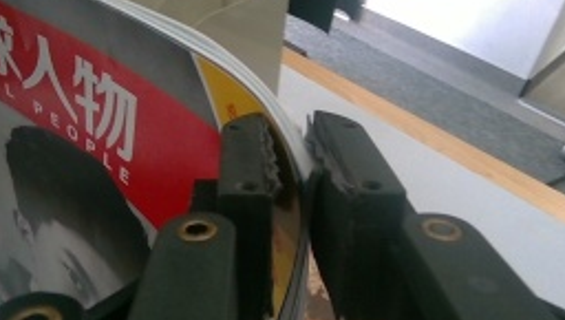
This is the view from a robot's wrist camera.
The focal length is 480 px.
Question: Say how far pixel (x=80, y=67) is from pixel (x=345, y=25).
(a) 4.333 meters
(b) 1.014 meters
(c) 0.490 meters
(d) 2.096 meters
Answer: d

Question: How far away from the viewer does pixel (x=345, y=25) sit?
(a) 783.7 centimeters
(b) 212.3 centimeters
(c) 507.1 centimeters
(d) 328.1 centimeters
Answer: b

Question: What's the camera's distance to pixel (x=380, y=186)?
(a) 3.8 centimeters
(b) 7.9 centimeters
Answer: b

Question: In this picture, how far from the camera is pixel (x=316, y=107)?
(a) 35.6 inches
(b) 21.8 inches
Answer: b

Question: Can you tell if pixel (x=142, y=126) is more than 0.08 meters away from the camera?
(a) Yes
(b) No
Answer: a

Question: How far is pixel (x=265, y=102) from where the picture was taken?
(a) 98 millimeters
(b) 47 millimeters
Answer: a

